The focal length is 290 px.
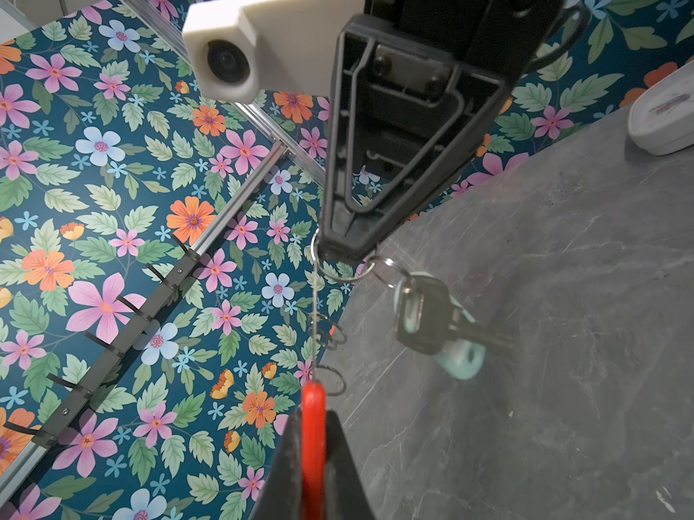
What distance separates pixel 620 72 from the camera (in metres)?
0.508

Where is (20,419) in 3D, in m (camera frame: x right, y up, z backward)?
(-0.558, -0.255, -0.433)

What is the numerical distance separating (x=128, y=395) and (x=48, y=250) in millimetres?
309

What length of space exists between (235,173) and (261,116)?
185 millimetres

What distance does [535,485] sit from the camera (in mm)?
274

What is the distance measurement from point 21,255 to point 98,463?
1.284 feet

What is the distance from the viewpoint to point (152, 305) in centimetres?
56.4

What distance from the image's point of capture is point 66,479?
45.2 centimetres

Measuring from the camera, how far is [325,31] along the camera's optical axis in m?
0.132

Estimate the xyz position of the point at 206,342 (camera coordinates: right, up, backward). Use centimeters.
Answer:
(-32.4, -17.6, -63.1)

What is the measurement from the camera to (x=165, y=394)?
564 millimetres

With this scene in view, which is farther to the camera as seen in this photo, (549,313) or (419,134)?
(549,313)

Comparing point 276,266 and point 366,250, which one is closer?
point 366,250

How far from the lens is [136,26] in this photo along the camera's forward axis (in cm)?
71.8

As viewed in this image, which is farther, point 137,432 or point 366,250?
point 137,432

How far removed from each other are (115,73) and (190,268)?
49.7cm

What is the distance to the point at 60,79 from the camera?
587mm
